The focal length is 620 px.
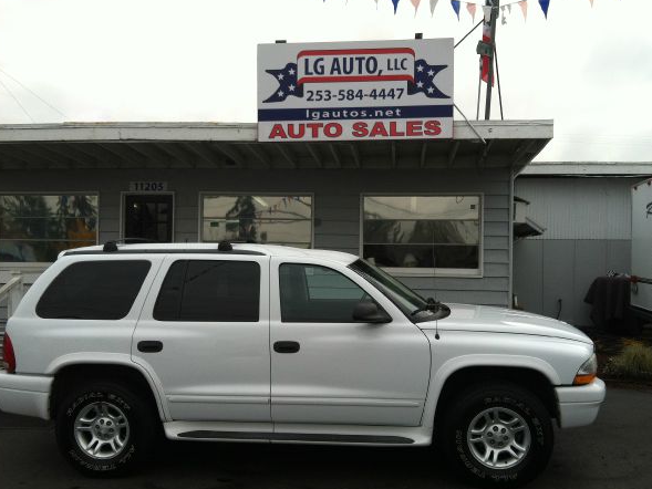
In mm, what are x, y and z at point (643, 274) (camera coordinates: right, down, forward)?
(5677, 544, 11101)

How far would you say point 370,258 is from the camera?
951cm

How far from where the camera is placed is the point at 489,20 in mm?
11458

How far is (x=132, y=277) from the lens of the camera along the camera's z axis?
4.77 m

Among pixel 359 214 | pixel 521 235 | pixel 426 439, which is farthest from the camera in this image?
pixel 521 235

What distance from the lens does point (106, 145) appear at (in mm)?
8674

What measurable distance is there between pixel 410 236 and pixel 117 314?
5595mm

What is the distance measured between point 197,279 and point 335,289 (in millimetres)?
1059

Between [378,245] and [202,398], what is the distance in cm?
542

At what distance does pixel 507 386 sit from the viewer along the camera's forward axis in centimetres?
434

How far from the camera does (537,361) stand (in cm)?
428

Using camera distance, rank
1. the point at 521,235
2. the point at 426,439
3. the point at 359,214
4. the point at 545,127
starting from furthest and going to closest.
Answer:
1. the point at 521,235
2. the point at 359,214
3. the point at 545,127
4. the point at 426,439

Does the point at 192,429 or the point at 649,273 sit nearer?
the point at 192,429

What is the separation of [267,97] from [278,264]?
156 inches

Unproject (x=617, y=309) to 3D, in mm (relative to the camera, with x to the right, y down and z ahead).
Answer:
(5609, 1248, 11964)

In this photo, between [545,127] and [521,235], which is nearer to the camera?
[545,127]

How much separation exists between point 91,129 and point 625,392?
7.54 meters

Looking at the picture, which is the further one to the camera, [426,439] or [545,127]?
[545,127]

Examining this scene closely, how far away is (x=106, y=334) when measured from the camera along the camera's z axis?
457 cm

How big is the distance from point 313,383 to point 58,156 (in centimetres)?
681

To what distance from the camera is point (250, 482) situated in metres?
4.52

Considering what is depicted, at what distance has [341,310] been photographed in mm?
4561

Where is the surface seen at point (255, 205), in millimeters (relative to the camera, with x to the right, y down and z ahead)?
(-1107, -614, 9678)
